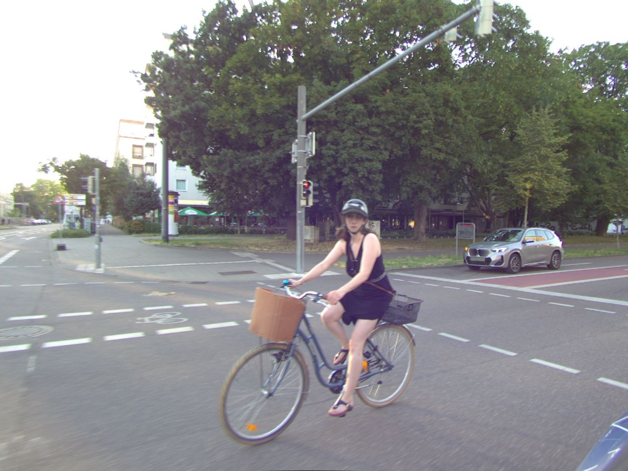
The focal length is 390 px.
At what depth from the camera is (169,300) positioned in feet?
27.0

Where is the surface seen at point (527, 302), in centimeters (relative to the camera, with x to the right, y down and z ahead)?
(443, 132, 812)

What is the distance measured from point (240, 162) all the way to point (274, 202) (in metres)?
4.48

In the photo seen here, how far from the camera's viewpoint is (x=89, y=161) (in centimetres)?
4058

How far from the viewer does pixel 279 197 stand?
853 inches

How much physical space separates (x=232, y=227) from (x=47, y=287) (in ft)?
115

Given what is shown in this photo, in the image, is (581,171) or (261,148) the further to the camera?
(581,171)

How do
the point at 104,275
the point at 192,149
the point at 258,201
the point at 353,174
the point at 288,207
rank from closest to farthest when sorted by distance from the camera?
the point at 104,275, the point at 353,174, the point at 192,149, the point at 288,207, the point at 258,201

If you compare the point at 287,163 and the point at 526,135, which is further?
the point at 526,135

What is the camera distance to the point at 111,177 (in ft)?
138

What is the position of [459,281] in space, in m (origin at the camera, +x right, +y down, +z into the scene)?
(4.19, 1.28, 11.29)

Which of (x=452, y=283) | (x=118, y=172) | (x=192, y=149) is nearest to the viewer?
(x=452, y=283)

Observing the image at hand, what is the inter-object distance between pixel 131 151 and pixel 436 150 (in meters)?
64.6

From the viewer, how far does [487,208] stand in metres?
60.5

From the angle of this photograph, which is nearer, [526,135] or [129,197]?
[526,135]

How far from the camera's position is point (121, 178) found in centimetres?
5083

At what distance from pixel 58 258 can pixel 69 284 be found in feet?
26.2

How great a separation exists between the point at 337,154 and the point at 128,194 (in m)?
37.2

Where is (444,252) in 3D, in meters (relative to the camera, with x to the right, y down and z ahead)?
(6.58, 0.81, 19.72)

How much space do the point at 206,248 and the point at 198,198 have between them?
33131mm

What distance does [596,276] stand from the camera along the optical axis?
12276 mm

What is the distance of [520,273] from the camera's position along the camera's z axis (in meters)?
13.3

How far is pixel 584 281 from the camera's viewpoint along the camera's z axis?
11.1 metres
